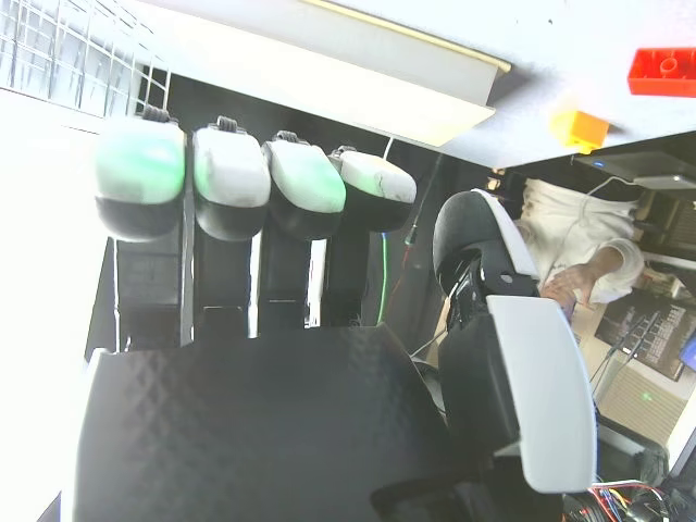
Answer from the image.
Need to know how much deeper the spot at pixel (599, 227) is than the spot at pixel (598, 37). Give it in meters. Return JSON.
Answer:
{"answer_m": 1.020}
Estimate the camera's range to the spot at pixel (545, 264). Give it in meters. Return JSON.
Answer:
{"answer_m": 1.288}
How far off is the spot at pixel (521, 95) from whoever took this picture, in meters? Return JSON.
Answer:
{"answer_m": 0.259}
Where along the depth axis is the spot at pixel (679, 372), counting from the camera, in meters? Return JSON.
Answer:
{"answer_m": 1.465}
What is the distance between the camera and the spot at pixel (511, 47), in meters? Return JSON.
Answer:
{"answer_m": 0.199}
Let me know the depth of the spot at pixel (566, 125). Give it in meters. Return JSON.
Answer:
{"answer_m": 0.259}
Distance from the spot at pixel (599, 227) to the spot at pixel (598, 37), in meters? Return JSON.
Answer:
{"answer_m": 1.261}
